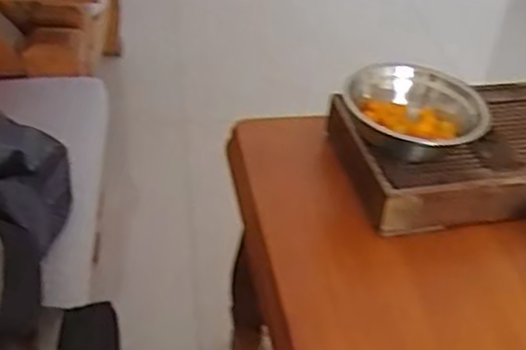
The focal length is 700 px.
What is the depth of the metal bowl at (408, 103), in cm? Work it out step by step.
Edge pixels: (349, 112), (490, 112)
Physical size ≈ 17.2 cm
Size in pixels = 490 - 349 = 141 px
Depth = focal length * physical size / size in pixels = 700 * 17.2 / 141 = 85.4 cm
